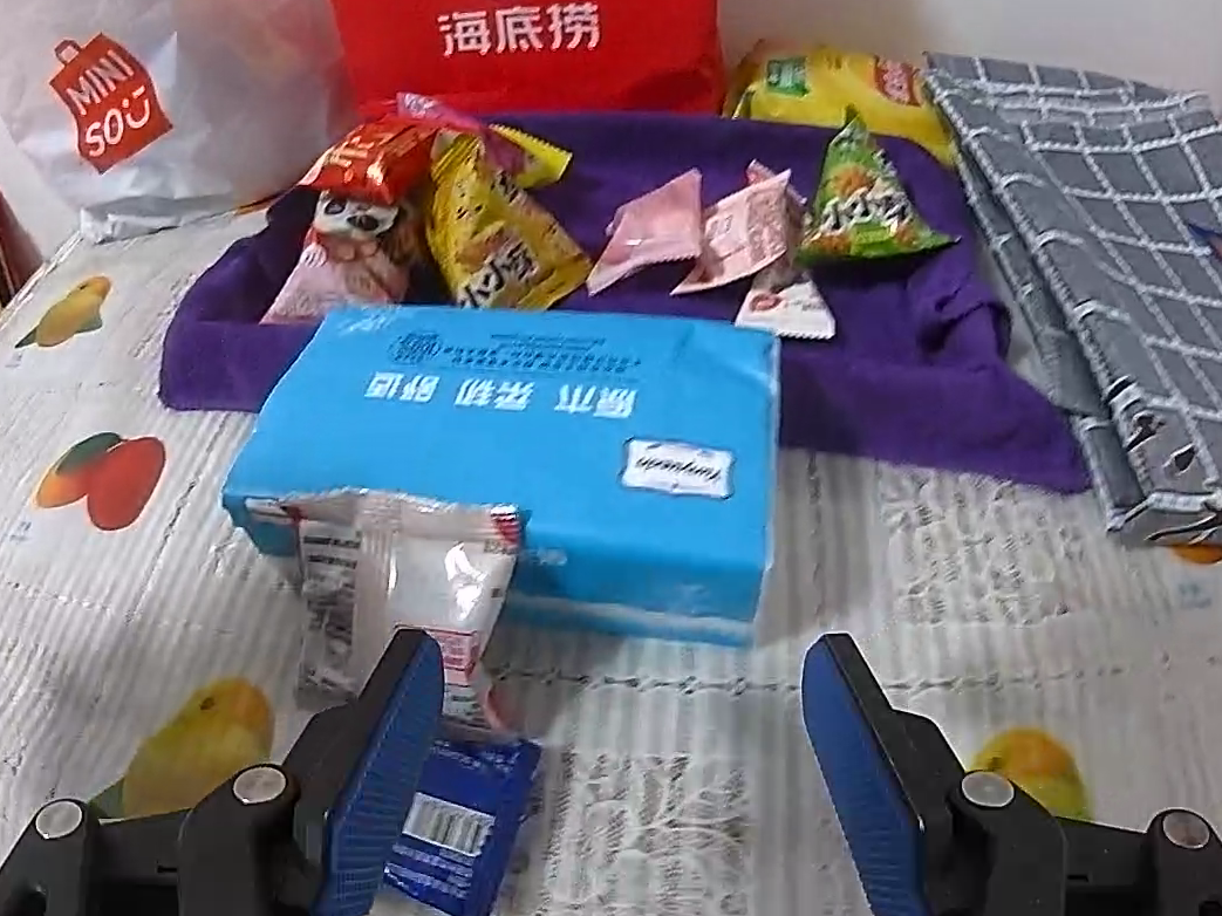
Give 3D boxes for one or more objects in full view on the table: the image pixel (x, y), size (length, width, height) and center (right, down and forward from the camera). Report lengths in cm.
blue tissue box: [636, 455]; [14.9, 7.9, 6.1]; [-3.0, 0.7, 21.5] cm

